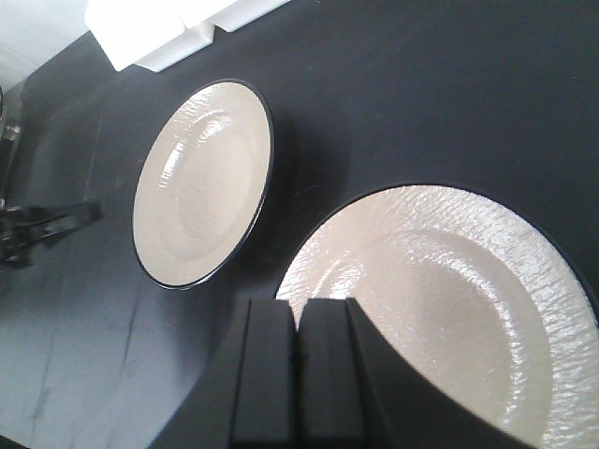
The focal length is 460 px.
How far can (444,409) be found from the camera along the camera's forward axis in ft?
0.236

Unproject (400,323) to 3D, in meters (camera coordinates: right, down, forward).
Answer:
(0.066, 0.075, 0.306)

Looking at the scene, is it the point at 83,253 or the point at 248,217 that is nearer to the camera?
the point at 248,217

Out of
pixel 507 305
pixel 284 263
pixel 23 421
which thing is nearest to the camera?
pixel 507 305

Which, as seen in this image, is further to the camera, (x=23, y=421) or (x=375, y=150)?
(x=23, y=421)

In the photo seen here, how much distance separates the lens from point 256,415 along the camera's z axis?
7.6cm

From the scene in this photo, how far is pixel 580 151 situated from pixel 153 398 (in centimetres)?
44.6

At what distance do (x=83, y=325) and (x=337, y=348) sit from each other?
0.606 m

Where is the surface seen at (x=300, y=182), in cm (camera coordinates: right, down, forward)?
(0.1, -2.5, 43.9)

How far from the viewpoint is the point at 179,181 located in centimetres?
48.1

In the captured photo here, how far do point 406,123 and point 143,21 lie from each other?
0.397 metres

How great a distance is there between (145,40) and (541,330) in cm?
55.6

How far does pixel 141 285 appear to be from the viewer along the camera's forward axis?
0.554 metres

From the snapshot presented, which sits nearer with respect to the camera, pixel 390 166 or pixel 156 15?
pixel 390 166

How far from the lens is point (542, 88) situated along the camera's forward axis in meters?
0.320

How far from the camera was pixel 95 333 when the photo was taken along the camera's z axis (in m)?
0.589

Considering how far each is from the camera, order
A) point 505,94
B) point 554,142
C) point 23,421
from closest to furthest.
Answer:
1. point 554,142
2. point 505,94
3. point 23,421

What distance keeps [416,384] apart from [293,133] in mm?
403

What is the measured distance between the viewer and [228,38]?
592 millimetres

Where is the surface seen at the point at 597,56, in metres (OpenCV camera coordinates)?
(0.194, -0.100, 0.303)

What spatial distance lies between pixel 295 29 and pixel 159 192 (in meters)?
0.230

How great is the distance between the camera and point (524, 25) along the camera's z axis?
13.44 inches

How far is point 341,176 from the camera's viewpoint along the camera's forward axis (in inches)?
16.16
